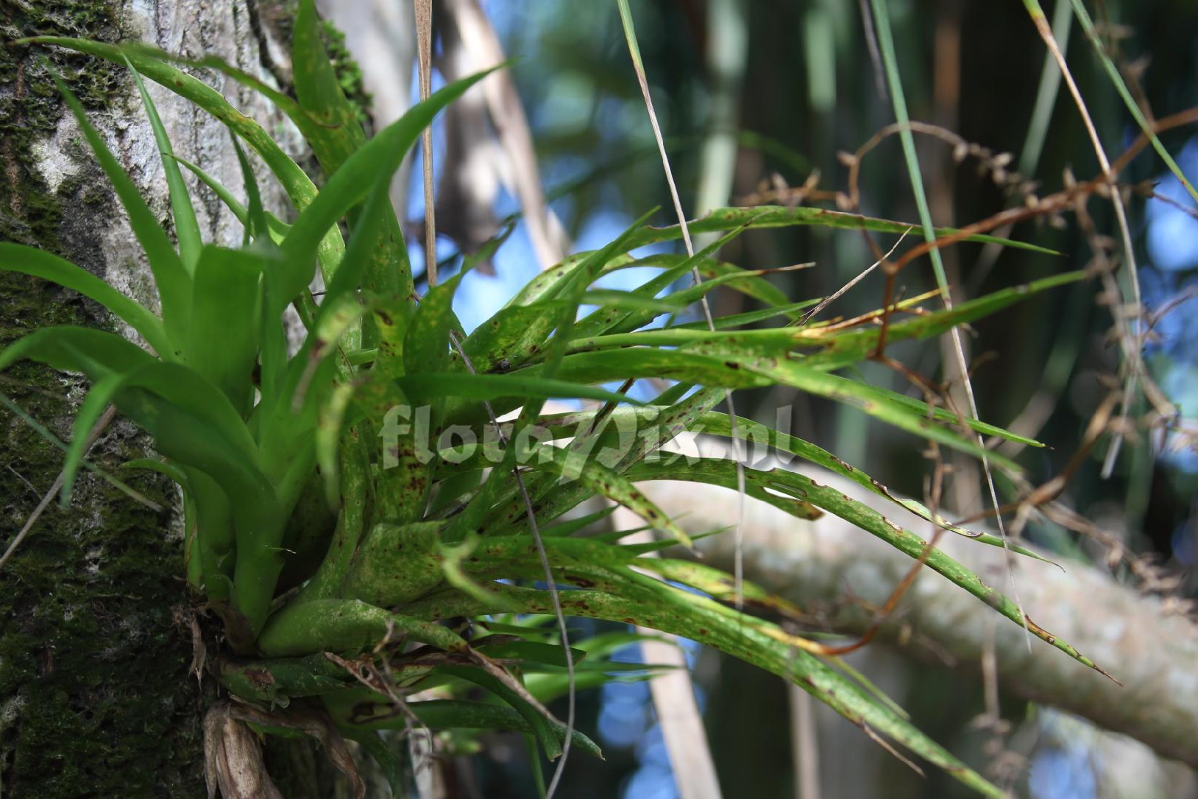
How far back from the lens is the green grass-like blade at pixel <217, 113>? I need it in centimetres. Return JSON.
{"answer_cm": 36.8}
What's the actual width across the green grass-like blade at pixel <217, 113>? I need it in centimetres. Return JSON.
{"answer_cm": 1.6}
